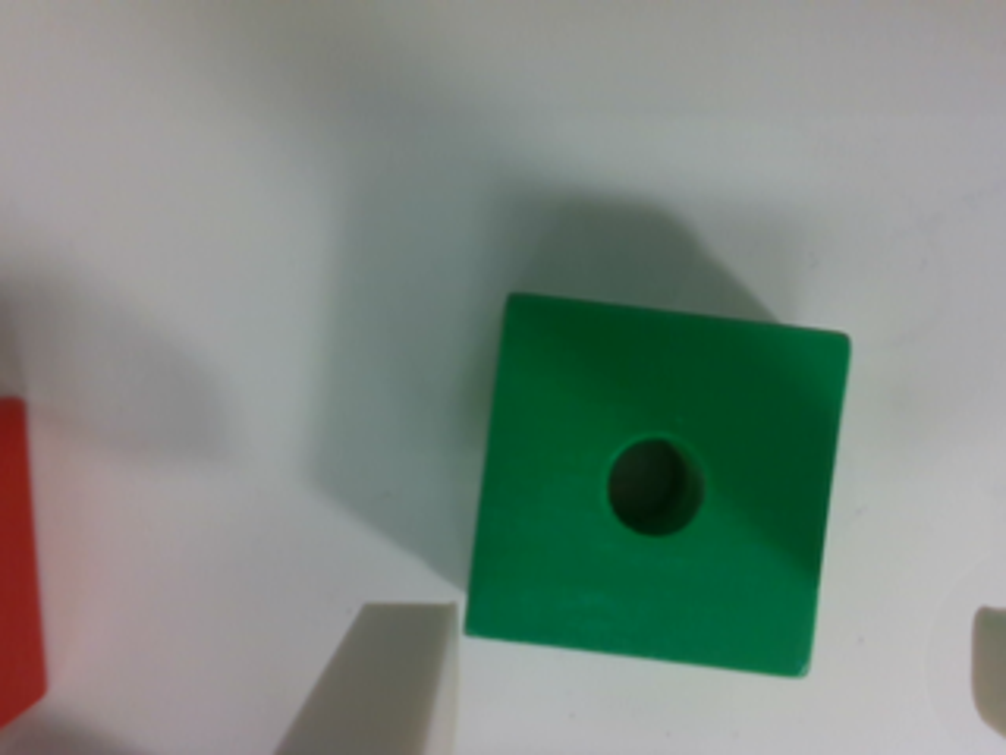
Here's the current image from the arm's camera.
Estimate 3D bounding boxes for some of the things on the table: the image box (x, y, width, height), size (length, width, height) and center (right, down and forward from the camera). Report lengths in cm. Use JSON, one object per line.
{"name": "green block", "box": [465, 296, 384, 380], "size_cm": [5.8, 5.8, 3.2], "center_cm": [2.6, 1.8, 18.0]}

